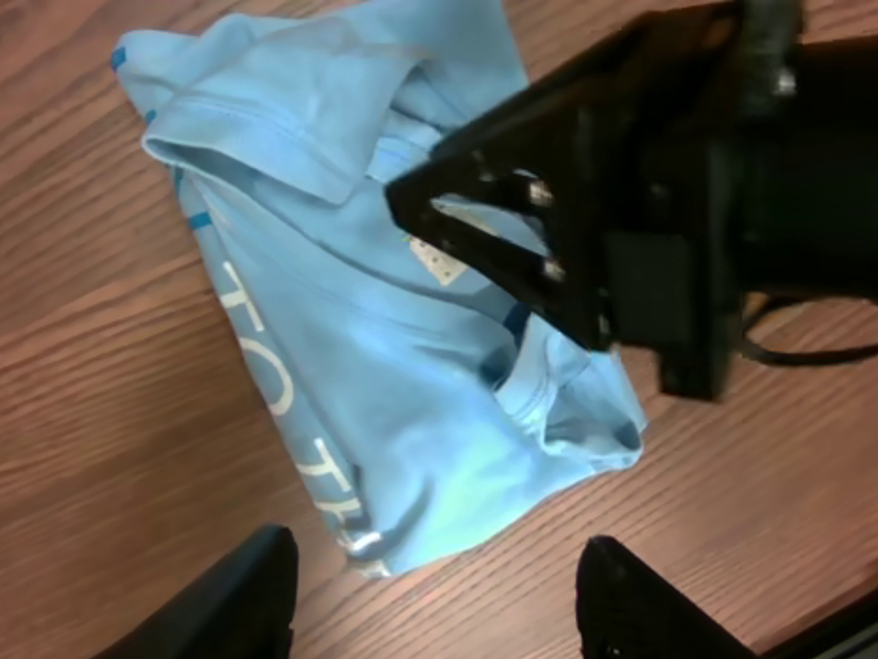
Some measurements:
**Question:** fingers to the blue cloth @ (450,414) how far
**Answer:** About 18.6 centimeters.

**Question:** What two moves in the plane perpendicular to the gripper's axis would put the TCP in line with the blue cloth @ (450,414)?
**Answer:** 0.4 centimeters right / 8.1 centimeters down.

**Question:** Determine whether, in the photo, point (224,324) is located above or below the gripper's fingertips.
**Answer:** Above.

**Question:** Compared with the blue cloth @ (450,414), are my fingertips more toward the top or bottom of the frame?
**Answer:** Bottom.

